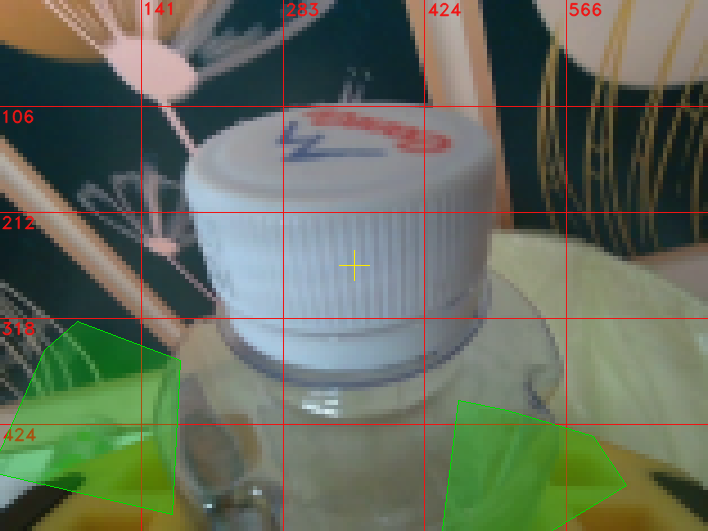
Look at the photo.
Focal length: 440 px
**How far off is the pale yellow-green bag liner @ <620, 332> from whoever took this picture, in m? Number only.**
0.194

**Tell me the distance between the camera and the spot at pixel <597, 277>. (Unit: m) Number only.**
0.197

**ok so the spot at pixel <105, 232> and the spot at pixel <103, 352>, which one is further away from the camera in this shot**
spot at pixel <103, 352>

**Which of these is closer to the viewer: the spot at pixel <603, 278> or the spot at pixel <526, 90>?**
spot at pixel <603, 278>

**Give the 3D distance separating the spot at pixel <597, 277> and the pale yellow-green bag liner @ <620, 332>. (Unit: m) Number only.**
0.026

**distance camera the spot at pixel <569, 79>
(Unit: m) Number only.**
0.295

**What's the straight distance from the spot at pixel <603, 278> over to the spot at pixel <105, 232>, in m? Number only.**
0.387

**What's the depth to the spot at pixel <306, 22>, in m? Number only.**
0.272

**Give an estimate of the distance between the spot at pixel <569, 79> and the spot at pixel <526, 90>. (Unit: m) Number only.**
0.029

